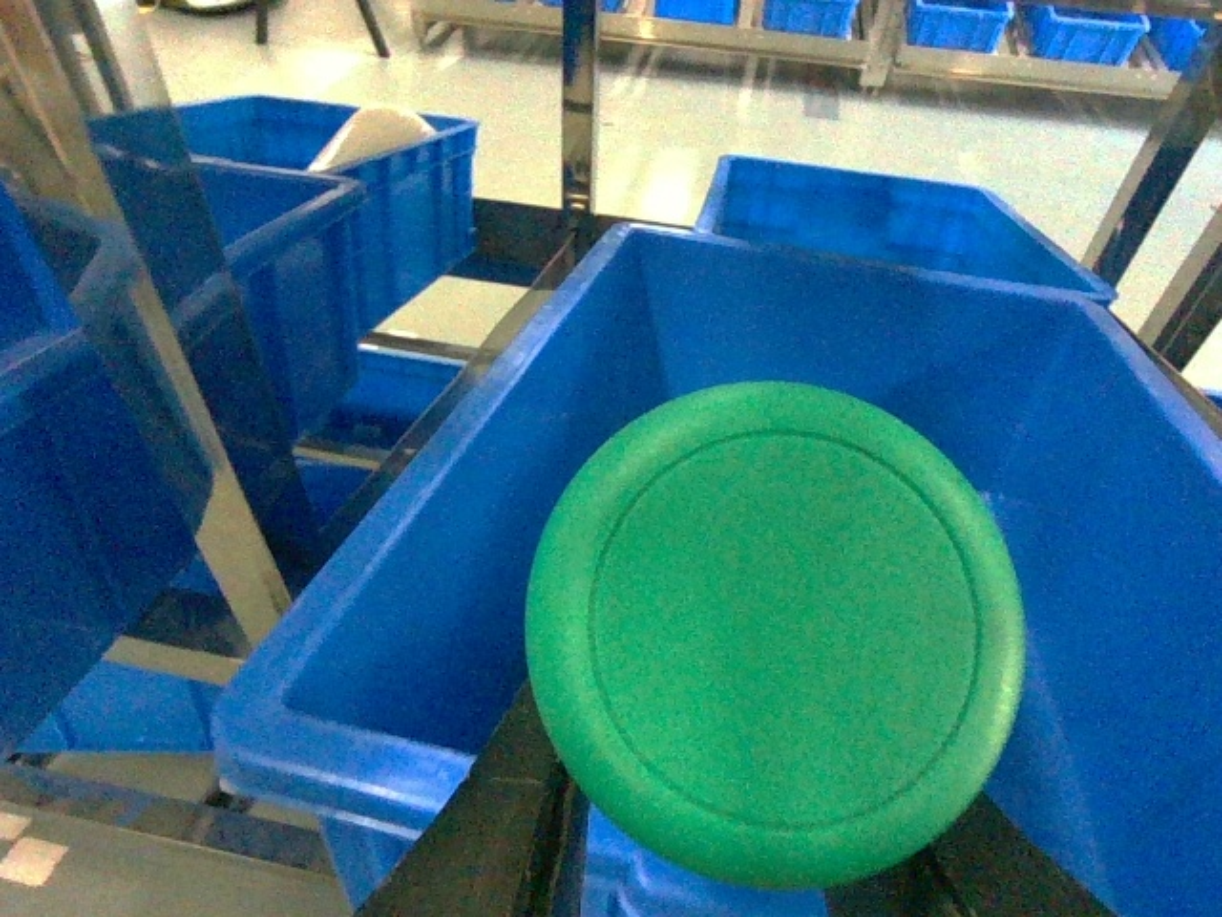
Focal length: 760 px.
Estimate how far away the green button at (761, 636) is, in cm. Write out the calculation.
Physical size: about 4.2 cm
Opposite edges: (526, 636), (1024, 636)
Size in pixels = 1024 - 526 = 498 px
Depth = focal length * physical size / size in pixels = 760 * 4.2 / 498 = 6.4 cm
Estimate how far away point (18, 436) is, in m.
0.328
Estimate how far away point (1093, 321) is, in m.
0.508
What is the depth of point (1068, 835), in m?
0.377
